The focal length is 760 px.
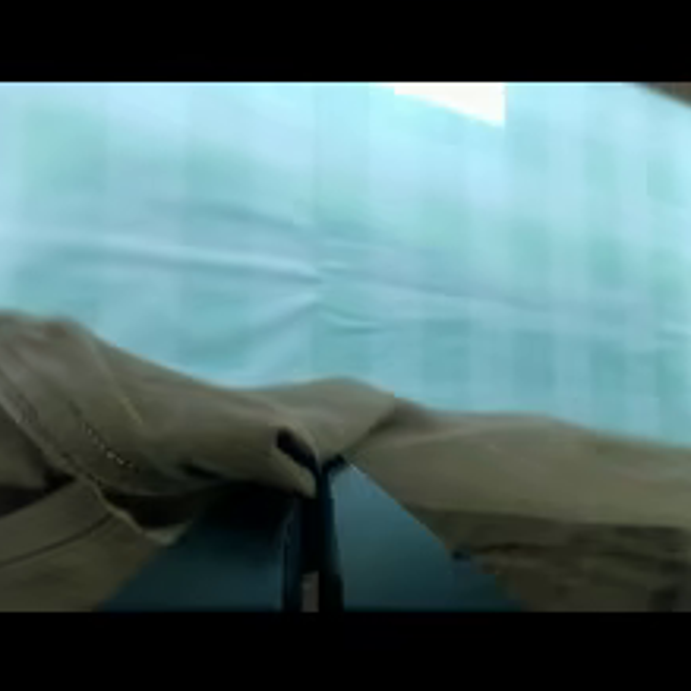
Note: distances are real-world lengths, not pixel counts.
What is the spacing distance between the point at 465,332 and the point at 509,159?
0.135 meters

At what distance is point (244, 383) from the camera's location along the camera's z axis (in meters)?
0.387

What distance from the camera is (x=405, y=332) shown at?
45.1 cm

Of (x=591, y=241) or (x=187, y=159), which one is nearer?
(x=187, y=159)

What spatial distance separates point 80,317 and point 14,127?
0.303 feet

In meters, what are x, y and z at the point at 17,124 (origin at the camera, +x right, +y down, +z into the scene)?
(-0.151, -0.102, 0.346)

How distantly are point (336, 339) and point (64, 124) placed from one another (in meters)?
0.176

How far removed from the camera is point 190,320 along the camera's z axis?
0.375 meters

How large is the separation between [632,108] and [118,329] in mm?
463

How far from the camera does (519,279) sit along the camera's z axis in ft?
1.687

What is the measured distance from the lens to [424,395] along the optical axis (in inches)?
17.79

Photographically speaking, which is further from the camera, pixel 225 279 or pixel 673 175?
pixel 673 175

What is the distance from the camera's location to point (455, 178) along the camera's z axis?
1.629ft

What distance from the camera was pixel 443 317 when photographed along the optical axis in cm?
47.0

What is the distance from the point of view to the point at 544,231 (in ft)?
1.761

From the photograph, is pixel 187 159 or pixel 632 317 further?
pixel 632 317

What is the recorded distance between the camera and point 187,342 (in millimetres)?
372

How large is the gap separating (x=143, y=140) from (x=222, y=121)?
0.048m

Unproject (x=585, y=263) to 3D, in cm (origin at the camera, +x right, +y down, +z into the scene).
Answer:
(17.3, -5.9, 55.6)

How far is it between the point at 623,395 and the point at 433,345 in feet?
0.591

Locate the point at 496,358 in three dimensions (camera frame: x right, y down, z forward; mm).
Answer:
(97, 8, 490)
